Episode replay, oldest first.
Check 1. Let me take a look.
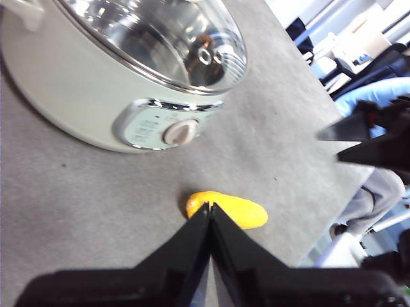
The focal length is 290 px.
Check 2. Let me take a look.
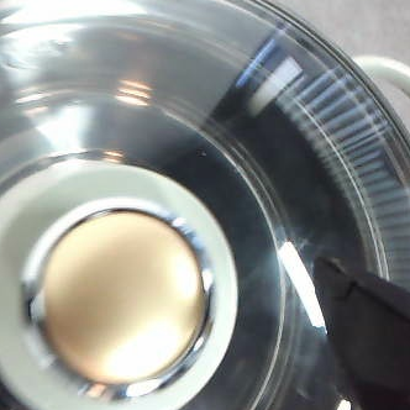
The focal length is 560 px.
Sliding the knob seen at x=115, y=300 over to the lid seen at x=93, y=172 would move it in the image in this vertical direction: up.
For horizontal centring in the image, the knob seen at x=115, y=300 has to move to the right.
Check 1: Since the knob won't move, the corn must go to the left in the image to meet it.
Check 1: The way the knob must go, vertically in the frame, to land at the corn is down.
